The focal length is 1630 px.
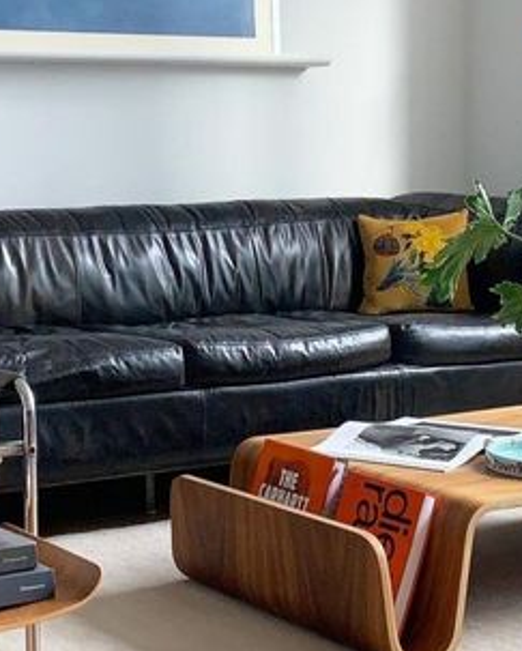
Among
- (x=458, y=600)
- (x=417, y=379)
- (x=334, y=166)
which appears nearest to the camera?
(x=458, y=600)

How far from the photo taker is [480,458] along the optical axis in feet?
11.5

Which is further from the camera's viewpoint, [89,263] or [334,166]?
[334,166]

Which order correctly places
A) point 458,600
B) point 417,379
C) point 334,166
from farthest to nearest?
point 334,166
point 417,379
point 458,600

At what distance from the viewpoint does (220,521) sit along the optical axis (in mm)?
3466

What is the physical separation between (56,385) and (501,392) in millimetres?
1451

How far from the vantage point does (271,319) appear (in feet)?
16.0

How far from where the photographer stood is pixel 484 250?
3453 mm

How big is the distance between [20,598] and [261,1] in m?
3.64

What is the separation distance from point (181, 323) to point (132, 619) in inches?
60.1

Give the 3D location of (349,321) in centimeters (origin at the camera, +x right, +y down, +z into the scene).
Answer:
(25, -1, 475)

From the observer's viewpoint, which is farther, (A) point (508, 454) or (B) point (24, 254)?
(B) point (24, 254)

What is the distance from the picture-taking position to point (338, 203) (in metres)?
5.43

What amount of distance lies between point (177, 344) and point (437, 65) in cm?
224

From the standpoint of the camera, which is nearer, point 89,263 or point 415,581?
point 415,581

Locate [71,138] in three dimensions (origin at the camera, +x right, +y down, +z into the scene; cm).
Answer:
(-61, -60, 519)

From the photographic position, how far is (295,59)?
18.2ft

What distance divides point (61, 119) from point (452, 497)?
2456 millimetres

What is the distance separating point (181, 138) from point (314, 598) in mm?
2515

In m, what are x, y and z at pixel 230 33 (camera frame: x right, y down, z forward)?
(-0.10, -0.98, 5.41)

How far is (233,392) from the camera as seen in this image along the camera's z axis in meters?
4.35

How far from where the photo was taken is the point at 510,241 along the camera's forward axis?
5269mm

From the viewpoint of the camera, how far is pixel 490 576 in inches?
145
